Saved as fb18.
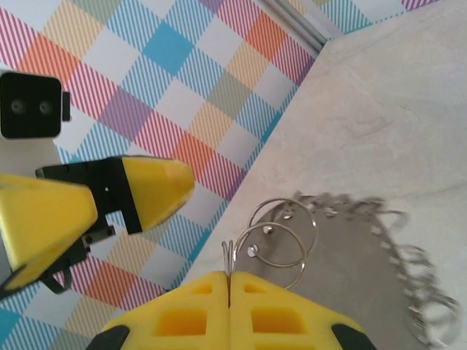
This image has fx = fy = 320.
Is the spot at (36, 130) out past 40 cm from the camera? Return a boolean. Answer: False
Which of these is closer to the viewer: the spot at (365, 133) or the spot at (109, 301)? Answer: The spot at (365, 133)
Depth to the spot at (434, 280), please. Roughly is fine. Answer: 31 cm
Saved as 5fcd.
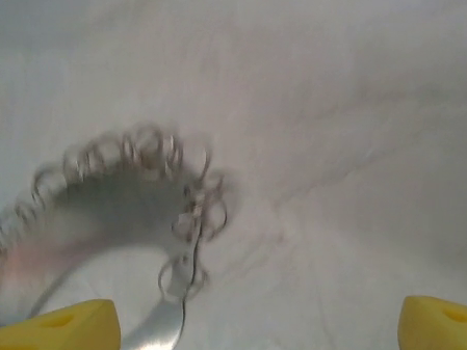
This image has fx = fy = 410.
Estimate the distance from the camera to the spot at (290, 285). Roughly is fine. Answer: 19 cm
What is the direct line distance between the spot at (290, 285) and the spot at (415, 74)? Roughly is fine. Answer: 11 cm
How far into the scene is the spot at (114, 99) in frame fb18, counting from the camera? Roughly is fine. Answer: 68 cm
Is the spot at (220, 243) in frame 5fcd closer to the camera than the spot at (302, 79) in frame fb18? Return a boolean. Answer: True
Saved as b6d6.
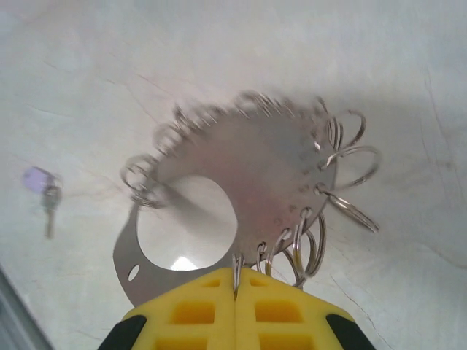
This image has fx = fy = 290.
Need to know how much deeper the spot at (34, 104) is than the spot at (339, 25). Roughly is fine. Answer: 13 cm
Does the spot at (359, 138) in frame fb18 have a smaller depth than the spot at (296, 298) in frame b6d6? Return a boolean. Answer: False
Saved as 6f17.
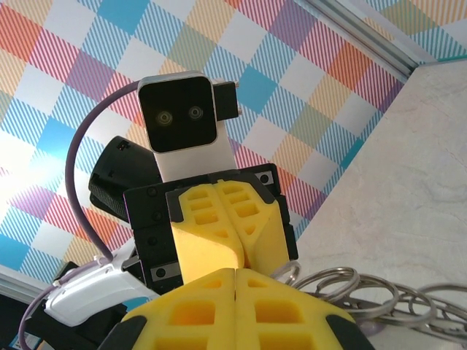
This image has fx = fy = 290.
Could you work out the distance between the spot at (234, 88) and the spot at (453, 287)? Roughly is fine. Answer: 39 cm
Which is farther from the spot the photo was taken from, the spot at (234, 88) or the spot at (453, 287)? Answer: The spot at (453, 287)
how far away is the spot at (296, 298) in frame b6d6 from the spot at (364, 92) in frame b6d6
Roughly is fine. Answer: 15 cm
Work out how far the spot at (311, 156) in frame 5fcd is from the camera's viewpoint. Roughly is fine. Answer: 20 cm
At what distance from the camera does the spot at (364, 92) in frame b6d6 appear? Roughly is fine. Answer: 18 cm
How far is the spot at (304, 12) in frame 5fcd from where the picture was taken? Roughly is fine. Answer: 22 cm
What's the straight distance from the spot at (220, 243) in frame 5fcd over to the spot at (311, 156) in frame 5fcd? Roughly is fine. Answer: 6 cm
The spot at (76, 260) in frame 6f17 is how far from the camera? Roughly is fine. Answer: 79 cm
